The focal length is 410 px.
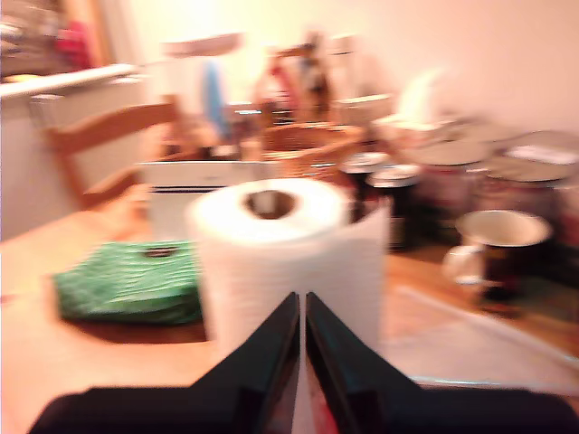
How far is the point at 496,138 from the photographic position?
605 mm

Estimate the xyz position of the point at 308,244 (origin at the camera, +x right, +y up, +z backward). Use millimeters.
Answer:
(6, -13, -218)

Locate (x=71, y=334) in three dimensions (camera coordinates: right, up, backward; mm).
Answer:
(-277, -142, -509)

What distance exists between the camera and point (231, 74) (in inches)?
44.57

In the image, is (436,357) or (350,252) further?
(436,357)

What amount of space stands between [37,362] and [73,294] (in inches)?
3.26

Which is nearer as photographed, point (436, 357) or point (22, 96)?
point (436, 357)

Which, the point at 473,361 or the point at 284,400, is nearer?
the point at 284,400

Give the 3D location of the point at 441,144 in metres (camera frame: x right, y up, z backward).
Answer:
(0.217, 0.112, -0.614)

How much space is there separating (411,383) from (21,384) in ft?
1.66

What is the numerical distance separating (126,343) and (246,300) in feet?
1.06

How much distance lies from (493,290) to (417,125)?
33.3 centimetres

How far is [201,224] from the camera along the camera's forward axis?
0.793ft

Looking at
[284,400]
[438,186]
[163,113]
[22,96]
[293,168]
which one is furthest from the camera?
[22,96]

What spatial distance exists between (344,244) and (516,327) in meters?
0.31

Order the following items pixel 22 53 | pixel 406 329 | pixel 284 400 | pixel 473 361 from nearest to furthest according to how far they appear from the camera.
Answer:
pixel 284 400
pixel 473 361
pixel 406 329
pixel 22 53

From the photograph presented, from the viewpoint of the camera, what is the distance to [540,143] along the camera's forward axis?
22.49 inches

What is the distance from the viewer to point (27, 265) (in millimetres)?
672

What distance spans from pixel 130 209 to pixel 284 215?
2.129 ft

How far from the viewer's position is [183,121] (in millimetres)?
1026

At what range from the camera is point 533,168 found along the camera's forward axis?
505 millimetres

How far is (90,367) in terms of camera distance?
456 mm

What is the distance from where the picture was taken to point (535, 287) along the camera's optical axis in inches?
19.38
